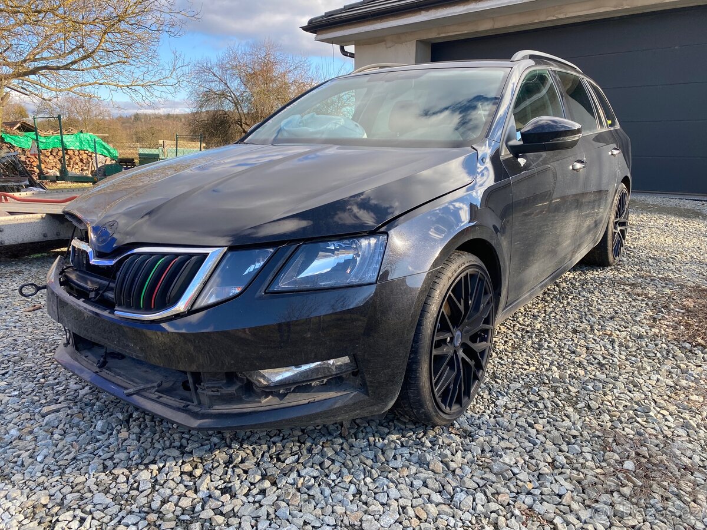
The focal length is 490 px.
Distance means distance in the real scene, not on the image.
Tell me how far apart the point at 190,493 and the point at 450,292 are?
1266 millimetres

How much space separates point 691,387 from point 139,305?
2751mm

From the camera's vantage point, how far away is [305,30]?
41.0 feet

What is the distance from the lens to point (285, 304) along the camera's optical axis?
1653 mm

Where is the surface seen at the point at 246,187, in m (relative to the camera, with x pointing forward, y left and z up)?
(2.01, 0.44, 0.32)

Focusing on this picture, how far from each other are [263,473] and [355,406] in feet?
1.59

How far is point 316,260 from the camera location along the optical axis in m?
1.72

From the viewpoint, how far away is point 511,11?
9328mm

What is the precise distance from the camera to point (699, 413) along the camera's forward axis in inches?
93.7

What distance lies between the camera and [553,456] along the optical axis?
2.04 metres

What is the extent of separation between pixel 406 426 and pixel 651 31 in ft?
32.1

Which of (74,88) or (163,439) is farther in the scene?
(74,88)

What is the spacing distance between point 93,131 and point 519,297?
2910 cm

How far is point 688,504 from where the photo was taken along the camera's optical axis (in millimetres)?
1783

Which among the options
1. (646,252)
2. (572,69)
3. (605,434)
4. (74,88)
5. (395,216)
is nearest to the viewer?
(395,216)

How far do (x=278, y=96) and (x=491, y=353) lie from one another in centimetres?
2508

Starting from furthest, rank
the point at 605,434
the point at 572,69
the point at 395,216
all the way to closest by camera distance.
the point at 572,69, the point at 605,434, the point at 395,216

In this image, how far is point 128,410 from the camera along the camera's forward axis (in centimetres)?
236

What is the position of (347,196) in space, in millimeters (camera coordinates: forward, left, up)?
(1840, 23, 255)

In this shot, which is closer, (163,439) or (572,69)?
(163,439)

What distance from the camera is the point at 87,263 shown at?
208 centimetres

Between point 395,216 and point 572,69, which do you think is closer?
point 395,216

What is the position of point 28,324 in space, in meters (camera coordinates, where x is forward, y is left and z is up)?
(3.45, 2.27, -0.42)
